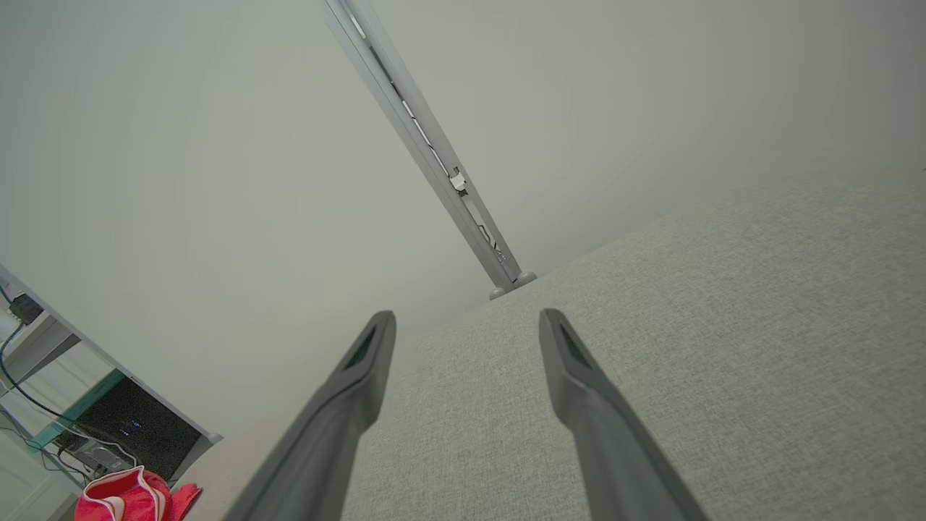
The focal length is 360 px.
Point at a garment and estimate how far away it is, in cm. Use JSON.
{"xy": [126, 496], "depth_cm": 46.5}
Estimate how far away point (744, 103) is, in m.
0.591
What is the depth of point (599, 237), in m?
0.731
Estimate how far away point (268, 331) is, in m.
0.870
